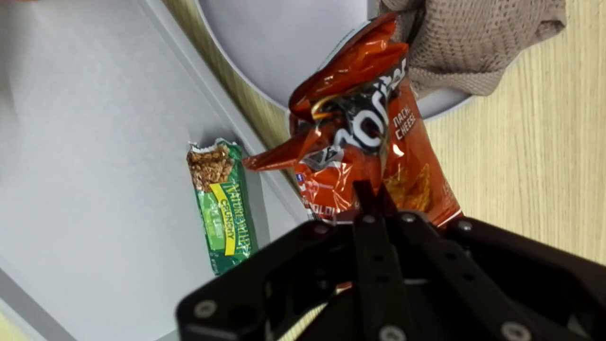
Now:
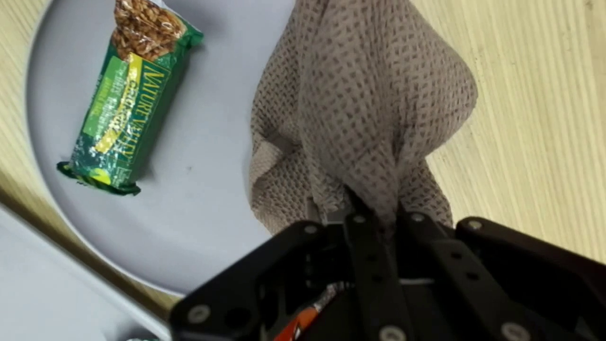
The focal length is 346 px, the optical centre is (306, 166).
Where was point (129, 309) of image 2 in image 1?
[226, 107]
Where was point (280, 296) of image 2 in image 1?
on the gripper
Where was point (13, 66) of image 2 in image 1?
out of view
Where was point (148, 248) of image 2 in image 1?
[257, 53]
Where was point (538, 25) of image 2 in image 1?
out of view
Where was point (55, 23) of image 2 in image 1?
out of view
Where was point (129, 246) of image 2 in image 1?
[240, 44]
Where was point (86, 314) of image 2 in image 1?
[179, 109]
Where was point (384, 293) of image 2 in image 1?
on the gripper
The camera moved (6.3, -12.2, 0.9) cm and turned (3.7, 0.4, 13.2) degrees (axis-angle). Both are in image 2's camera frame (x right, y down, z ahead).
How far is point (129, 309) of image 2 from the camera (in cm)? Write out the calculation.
Same point in image 1: (226, 107)
Lens distortion: small
Without the rotation = (226, 107) rotated by (-3.7, -0.4, -13.2) degrees = (215, 149)
Parallax in y = 149 - 309 = -160 px
Pixels from centre = 149 - 166 = -17 px
Depth = (focal length * move down - pixels from centre * move ahead) / parallax = (346 * (-12.2) - (-17) * 0.9) / (-160) = (-4221.2 - (-15.3)) / (-160) = -4205.9 / (-160) = 26.3 cm
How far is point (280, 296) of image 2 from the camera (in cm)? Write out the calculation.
Same point in image 1: it moves with the camera, so can't triangulate
Estimated depth ≈ 10.5 cm
